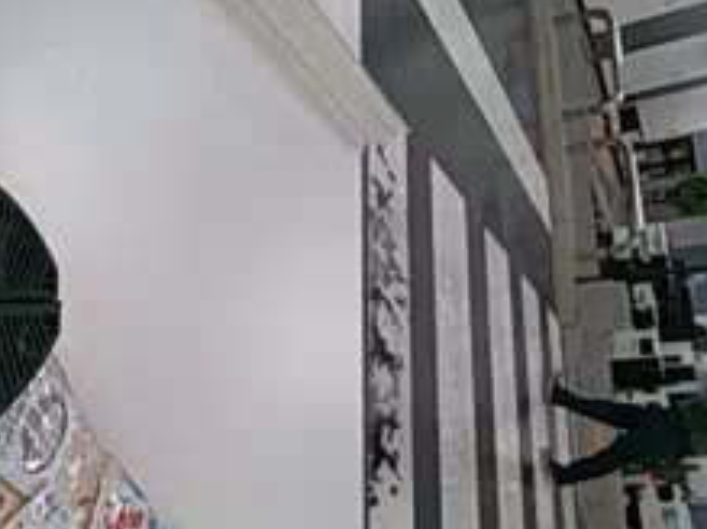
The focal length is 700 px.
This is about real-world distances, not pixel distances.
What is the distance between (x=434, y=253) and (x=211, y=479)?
9.713 feet

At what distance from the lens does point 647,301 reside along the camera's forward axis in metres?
8.583

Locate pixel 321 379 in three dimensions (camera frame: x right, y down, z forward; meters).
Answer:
(-0.023, 0.079, 0.480)

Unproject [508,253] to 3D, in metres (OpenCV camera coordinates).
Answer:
(0.997, -0.067, 4.752)

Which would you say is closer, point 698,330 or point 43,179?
point 43,179

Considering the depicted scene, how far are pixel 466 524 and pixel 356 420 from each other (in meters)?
2.882

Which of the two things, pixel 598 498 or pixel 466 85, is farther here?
pixel 598 498

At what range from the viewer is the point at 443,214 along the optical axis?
11.531 ft

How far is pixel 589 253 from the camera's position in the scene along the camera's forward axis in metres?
6.786

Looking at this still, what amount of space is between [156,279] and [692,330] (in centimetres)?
1010.8

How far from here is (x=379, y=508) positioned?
2335mm

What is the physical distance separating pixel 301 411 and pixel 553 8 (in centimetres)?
849.1

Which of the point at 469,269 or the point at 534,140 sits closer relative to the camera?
the point at 469,269

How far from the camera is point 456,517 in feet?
9.992

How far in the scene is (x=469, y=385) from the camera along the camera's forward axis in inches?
137.70

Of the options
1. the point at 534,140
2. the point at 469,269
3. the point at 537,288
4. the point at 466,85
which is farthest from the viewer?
the point at 534,140

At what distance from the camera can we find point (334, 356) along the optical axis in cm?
50.2

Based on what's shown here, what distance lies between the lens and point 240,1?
440 mm

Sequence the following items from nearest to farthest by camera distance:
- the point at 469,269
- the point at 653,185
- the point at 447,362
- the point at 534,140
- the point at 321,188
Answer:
the point at 321,188, the point at 447,362, the point at 469,269, the point at 534,140, the point at 653,185

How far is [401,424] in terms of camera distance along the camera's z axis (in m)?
2.623

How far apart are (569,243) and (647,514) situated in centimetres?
358.4

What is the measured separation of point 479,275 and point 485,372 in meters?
0.534

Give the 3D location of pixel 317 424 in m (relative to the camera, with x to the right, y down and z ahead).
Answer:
(-0.025, 0.107, 0.463)
